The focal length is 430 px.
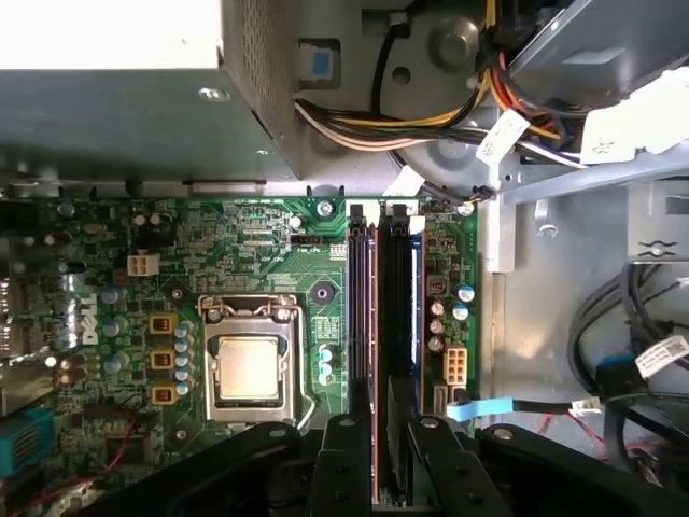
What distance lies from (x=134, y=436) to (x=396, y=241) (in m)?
0.172

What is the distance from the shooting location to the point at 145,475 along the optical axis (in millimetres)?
226

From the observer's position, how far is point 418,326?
20.0 cm

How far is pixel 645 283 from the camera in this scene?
0.235m

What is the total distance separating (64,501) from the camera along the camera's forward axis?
22.5 cm

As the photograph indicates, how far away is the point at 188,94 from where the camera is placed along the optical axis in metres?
0.088

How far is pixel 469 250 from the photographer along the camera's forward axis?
221 millimetres

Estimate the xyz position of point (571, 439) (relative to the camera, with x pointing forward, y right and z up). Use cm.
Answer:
(24.4, 13.1, -10.3)

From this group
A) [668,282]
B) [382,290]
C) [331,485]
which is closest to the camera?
[331,485]

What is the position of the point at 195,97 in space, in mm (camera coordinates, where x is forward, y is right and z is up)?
(90, -32, 35)

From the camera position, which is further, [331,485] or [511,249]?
[511,249]

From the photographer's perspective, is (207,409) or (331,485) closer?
(331,485)

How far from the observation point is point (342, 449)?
9.6cm

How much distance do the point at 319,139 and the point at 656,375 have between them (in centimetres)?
22.1

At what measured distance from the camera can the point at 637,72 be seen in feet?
0.575

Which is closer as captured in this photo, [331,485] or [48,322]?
[331,485]

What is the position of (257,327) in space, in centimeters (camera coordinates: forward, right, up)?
(21.7, -4.5, -3.3)

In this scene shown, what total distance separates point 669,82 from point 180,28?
4.48 inches

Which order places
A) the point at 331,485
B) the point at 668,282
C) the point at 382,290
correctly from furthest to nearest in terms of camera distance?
the point at 668,282 > the point at 382,290 > the point at 331,485

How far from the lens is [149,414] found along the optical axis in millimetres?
223

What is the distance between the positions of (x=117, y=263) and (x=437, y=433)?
0.606 feet

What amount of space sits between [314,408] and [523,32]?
19.4 centimetres

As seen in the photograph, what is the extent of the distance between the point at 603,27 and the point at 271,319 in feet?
0.590
